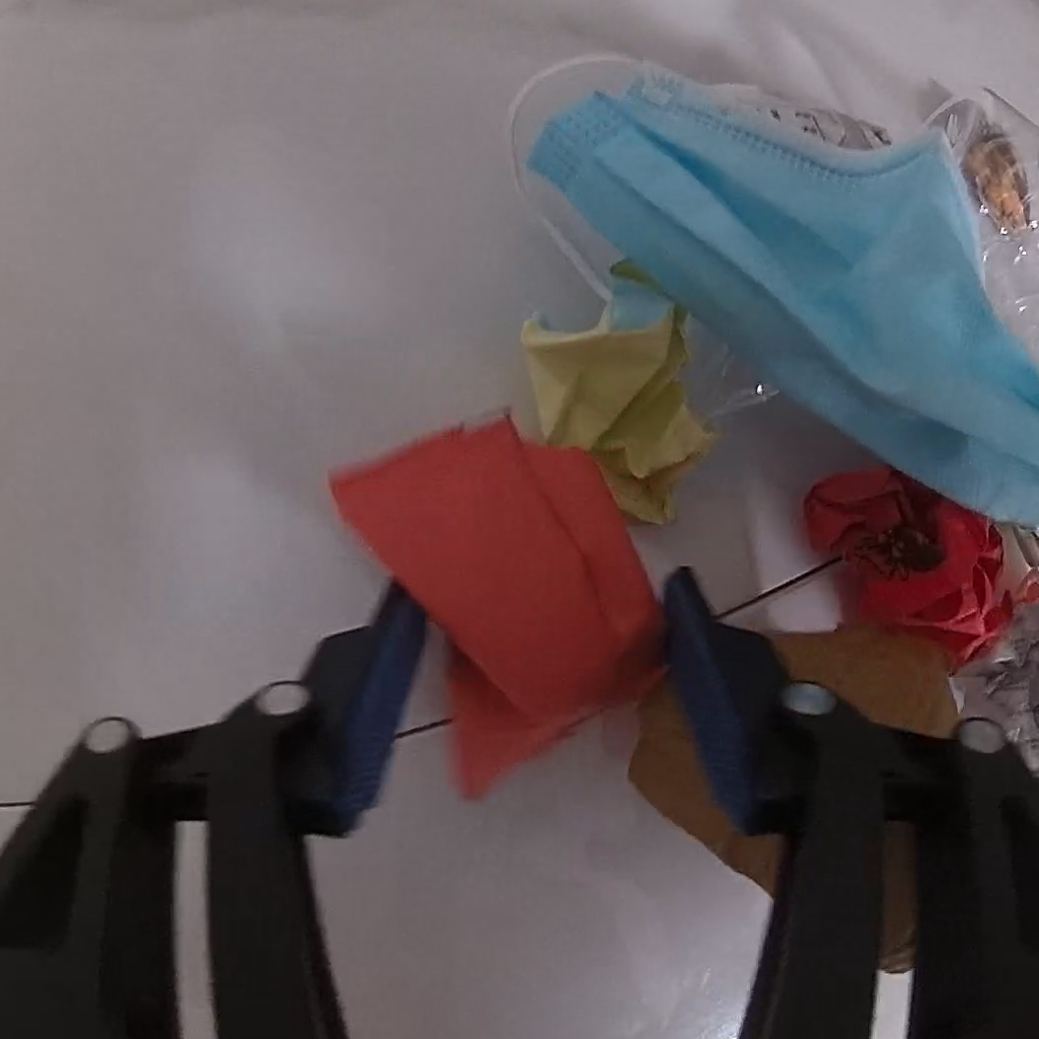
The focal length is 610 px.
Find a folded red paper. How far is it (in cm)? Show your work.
Pixel: (513, 549)
Endpoints: (433, 623), (630, 537)
Size in pixels = √((630 − 433)² + (623 − 537)²) = 215 px
Physical size ≈ 3.9 cm
Depth = focal length × physical size ÷ size in pixels = 610 × 3.9 ÷ 215 = 11.1 cm
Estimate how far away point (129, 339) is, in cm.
11.9
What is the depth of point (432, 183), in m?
0.14
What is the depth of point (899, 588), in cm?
11.3
